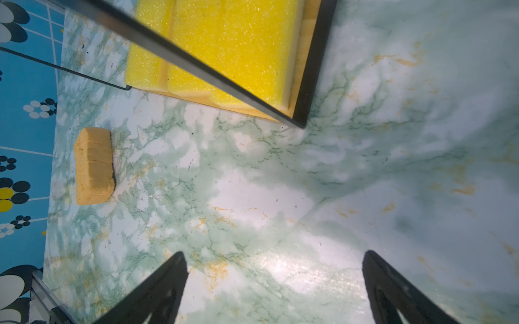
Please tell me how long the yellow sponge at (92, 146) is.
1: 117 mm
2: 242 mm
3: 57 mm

1

